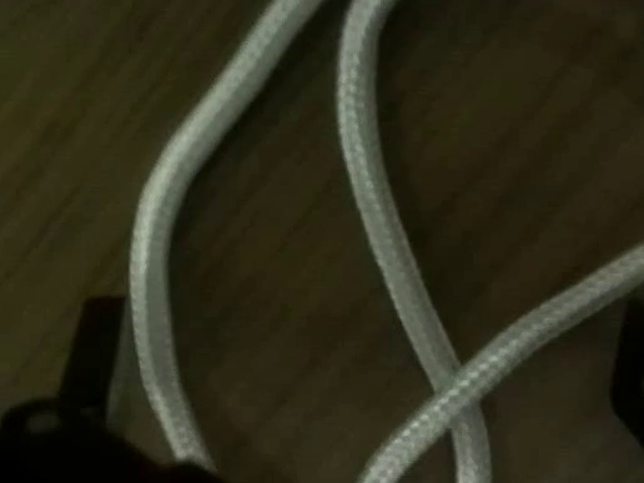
Work out how far the surface at [557, 390] is from the camera's viewpoint. 18.9cm
Could you work out the distance between the surface at [588, 456] and the surface at [300, 348]? 6.3cm
distance camera the surface at [256, 126] 16.4cm
Please tell me the depth of the surface at [320, 290] as seen from the camera. 17.6cm
Can you tell how much farther the camera is from the surface at [588, 456] than from the surface at [82, 159]? 3.2cm
What is the distance between the camera and the surface at [497, 296]? 18.1cm
